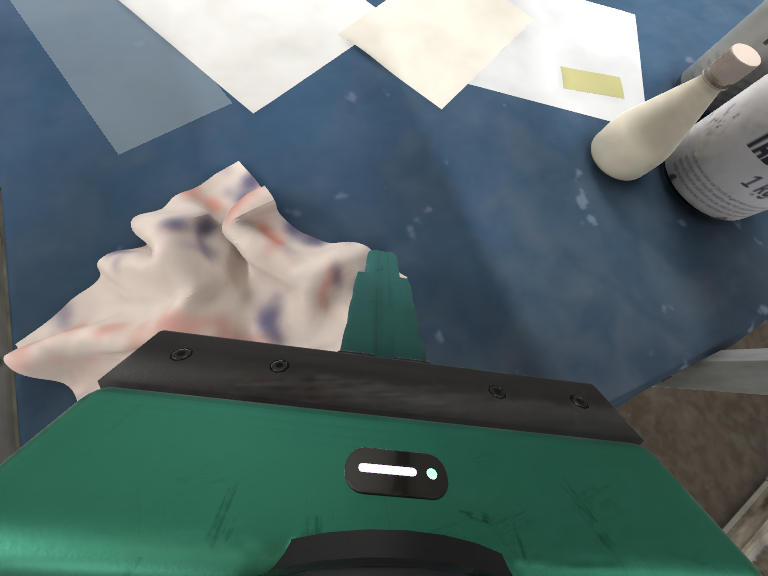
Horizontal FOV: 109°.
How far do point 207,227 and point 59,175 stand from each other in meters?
0.137

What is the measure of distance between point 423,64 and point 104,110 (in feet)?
1.049

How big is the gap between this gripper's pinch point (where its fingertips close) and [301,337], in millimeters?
84

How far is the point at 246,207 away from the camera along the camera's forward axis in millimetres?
205

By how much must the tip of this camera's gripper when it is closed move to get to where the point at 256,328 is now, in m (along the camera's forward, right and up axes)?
(0.004, -0.096, -0.048)

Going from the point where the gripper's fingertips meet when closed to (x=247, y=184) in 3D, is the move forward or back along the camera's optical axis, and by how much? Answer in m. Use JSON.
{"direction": "forward", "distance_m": 0.036}

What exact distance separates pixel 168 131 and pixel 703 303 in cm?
53.6

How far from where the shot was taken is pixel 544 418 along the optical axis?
69 millimetres

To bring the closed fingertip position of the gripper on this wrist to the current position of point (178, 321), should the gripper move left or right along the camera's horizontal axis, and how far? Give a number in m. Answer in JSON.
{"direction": "left", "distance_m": 0.136}

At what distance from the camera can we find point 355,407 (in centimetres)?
6.3

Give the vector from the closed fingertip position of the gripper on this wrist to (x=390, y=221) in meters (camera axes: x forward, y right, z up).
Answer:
(0.045, 0.009, 0.045)

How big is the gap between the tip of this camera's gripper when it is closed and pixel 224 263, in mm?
127

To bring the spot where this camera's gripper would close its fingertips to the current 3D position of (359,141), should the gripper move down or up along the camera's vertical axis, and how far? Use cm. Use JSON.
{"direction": "up", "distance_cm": 12.9}

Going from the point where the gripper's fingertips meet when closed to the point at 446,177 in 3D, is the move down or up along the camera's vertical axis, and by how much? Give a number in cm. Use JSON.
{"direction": "up", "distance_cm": 9.4}

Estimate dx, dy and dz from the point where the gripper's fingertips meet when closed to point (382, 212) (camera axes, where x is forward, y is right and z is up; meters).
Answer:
(0.047, 0.001, 0.053)

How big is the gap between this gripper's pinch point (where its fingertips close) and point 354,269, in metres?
0.029

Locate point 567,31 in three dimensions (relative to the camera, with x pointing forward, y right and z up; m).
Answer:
(0.356, 0.239, 0.334)

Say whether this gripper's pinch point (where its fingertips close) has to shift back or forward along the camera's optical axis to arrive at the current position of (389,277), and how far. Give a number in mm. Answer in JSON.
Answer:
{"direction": "back", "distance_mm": 49}

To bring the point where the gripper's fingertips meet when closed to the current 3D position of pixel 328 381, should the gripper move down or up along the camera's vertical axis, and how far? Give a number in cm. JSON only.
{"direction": "down", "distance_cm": 4.0}

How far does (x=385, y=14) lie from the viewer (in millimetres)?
324
